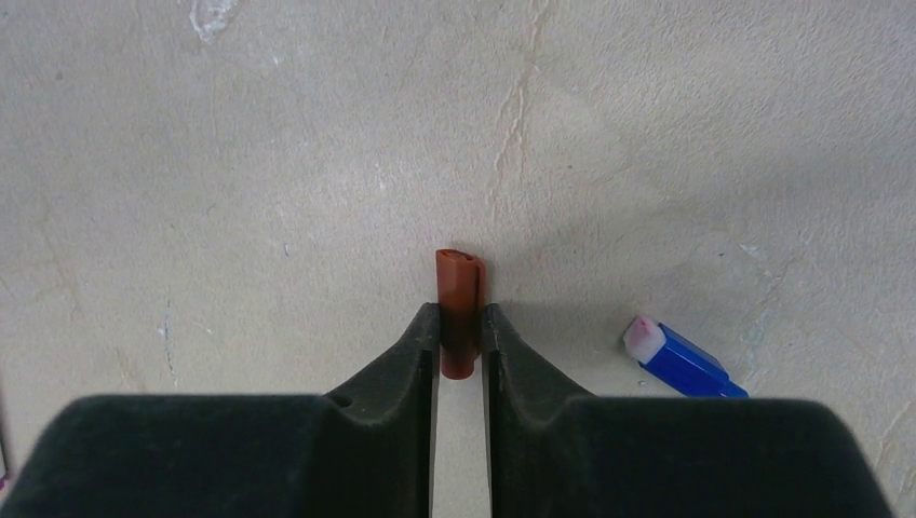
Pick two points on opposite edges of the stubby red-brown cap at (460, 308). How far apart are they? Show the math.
Real size ≈ 4.2 cm
Edge pixels: (460, 251), (460, 379)
Size in the image = 379 − 251 = 128 px
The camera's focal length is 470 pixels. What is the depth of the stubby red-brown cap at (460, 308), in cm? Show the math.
Distance = focal length × real size ÷ size in the image = 470 × 4.2 ÷ 128 = 15.4 cm
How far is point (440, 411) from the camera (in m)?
0.165
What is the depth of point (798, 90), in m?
0.121
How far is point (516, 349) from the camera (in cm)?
10.3
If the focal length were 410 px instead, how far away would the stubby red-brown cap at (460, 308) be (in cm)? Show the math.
Distance = focal length × real size ÷ size in the image = 410 × 4.2 ÷ 128 = 13.5 cm
